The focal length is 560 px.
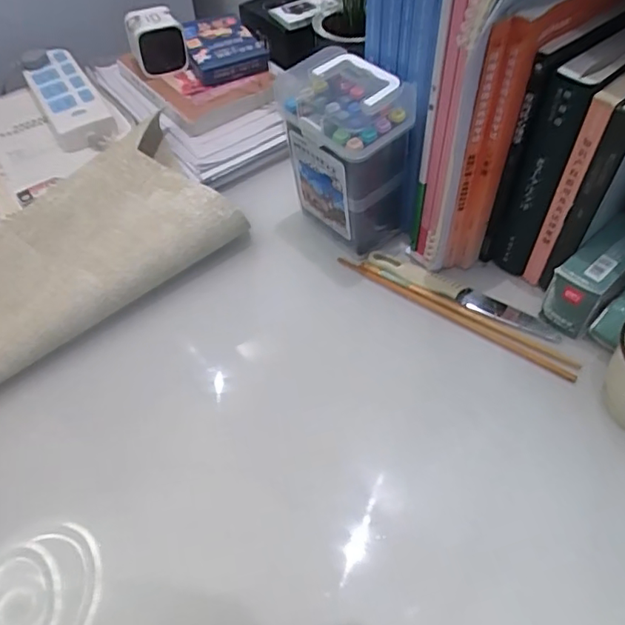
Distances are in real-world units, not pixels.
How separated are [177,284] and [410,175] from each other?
0.265 metres

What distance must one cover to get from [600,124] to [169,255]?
40.0 centimetres

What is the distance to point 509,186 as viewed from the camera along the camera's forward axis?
519 millimetres

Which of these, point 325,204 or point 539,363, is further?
point 325,204

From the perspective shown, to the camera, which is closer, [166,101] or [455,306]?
[455,306]

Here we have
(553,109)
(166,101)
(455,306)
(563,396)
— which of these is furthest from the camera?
(166,101)

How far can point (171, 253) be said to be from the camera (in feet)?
1.854

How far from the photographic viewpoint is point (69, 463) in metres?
0.533

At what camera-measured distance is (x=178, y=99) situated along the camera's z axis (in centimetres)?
72.7

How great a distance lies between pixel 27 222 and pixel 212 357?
0.830 feet

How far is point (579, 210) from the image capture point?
0.482m

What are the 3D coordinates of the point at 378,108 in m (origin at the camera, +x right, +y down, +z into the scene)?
(0.058, -0.181, 0.492)

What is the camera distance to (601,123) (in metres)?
0.425

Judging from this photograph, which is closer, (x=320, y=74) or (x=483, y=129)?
(x=483, y=129)

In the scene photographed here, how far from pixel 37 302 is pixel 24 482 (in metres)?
0.170

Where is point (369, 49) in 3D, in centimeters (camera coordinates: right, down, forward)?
(5.3, -24.5, 51.9)

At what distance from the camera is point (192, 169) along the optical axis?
0.665 m

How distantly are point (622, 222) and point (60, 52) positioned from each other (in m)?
0.801

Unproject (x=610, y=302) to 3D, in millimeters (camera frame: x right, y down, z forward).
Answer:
(277, -9, 518)

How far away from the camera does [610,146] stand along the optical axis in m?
0.432

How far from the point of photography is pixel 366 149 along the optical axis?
0.485 meters

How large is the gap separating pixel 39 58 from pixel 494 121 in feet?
2.228

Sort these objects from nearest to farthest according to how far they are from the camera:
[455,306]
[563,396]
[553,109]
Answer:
[553,109] < [563,396] < [455,306]
